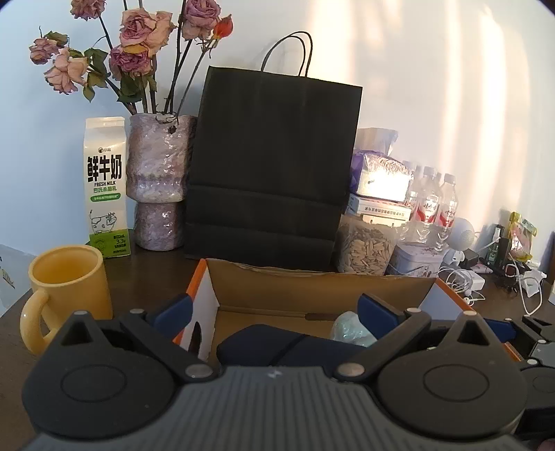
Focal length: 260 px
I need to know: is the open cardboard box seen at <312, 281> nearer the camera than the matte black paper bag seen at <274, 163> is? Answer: Yes.
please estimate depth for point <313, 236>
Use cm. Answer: 44
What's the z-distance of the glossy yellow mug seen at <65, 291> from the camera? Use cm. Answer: 18
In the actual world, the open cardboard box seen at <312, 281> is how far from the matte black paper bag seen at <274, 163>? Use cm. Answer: 20
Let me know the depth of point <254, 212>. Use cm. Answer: 43
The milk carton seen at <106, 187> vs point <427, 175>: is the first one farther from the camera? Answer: No.
